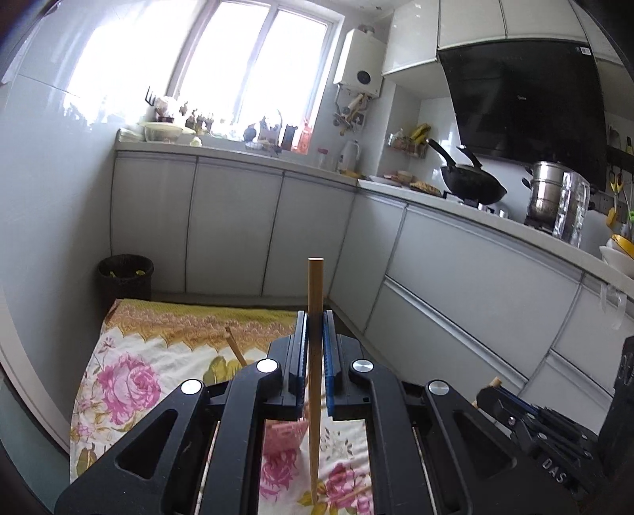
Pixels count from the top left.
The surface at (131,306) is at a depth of 52 cm.
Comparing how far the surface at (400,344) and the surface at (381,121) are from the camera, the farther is the surface at (381,121).
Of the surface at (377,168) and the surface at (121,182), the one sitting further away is the surface at (377,168).
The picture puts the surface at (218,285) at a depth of 114 cm.
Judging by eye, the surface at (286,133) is 150 cm from the camera.
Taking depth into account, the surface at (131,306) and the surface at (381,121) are 174 cm apart.
